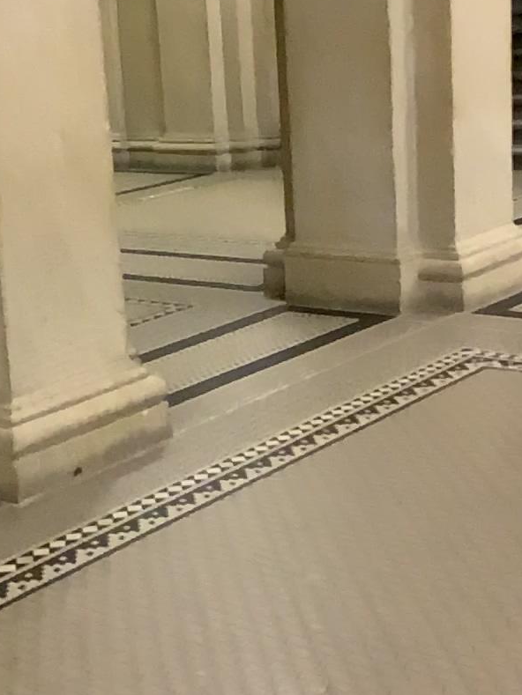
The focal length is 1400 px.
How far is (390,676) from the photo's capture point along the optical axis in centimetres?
299

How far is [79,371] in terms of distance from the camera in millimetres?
4400

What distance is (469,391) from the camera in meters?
4.93

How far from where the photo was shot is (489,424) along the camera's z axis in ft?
15.0

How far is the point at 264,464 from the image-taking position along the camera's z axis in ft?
14.3

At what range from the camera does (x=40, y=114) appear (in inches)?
163

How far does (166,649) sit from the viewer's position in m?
3.17
